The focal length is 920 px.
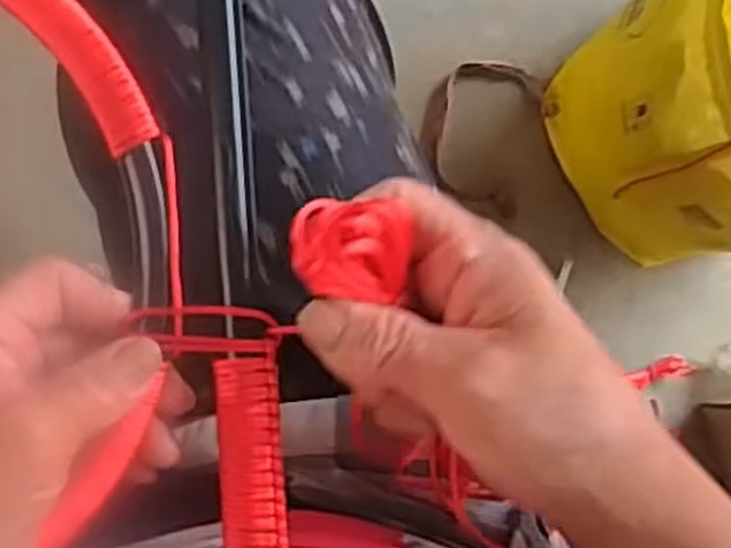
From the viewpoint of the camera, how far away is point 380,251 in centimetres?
30.4

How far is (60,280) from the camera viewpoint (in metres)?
0.310

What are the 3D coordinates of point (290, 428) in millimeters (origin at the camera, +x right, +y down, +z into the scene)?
(-32, 63, 372)

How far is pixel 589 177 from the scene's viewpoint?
81.8 centimetres

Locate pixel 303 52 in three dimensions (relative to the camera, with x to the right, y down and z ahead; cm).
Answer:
(-2.9, -9.7, 40.3)

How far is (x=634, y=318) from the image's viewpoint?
2.879ft

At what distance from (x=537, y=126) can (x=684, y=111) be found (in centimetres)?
18.0

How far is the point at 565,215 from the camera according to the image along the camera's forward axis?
2.774 feet

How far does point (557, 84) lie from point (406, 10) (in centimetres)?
15.0

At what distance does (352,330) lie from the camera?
0.302 metres

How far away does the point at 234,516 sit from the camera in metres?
0.314

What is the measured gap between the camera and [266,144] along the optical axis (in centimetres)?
39.2

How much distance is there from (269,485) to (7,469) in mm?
90

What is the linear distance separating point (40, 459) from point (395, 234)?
13.4cm

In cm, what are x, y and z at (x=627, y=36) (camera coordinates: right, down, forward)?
(20.1, -18.7, 76.2)

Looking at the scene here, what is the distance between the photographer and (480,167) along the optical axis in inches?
32.54

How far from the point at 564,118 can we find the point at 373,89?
0.456 m

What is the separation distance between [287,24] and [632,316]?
1.856ft
